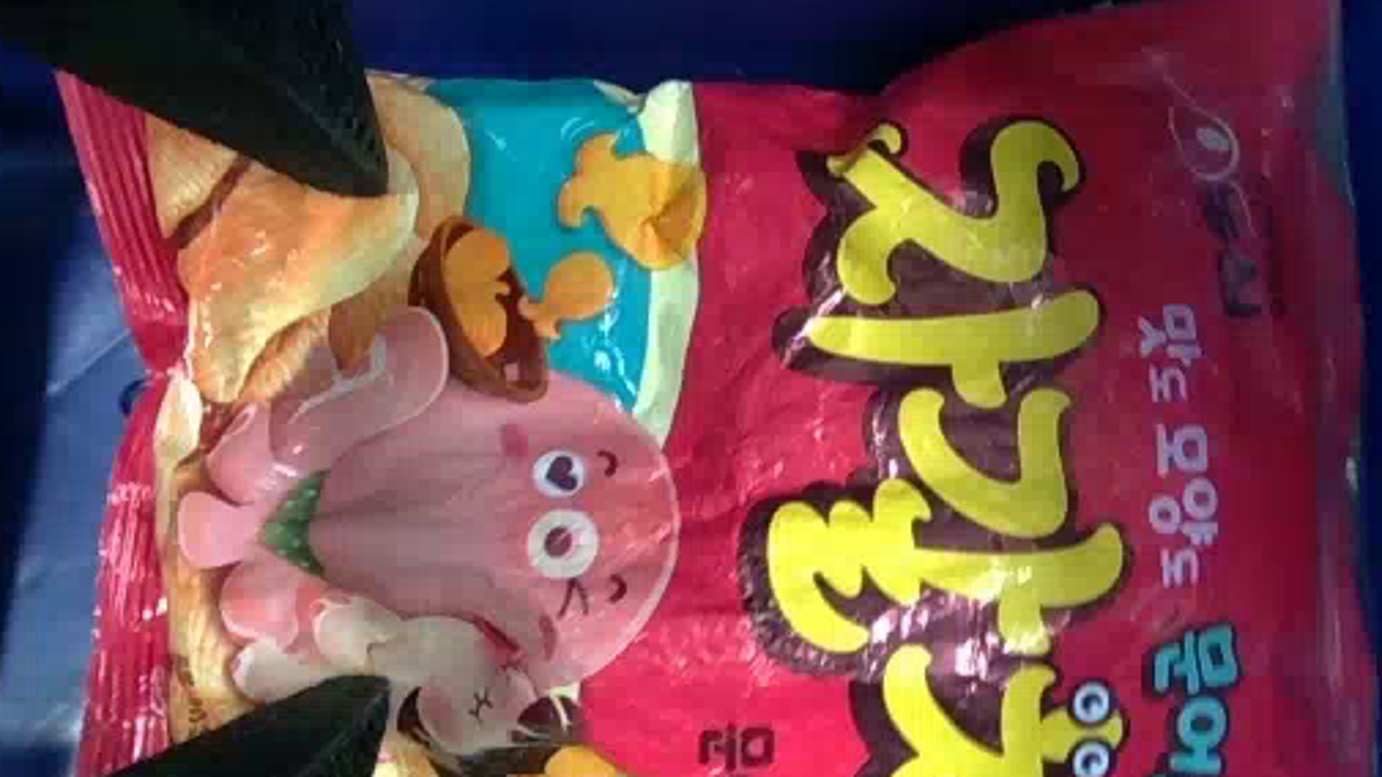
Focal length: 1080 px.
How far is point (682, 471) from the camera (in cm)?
17.2
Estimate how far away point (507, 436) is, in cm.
17.3
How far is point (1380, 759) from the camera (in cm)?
20.2
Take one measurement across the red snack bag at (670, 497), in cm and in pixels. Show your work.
Physical size ≈ 22.8 cm
Endpoints: (108, 515), (1355, 476)
Size in pixels = √((1355 − 108)² + (515 − 476)²) = 1248 px
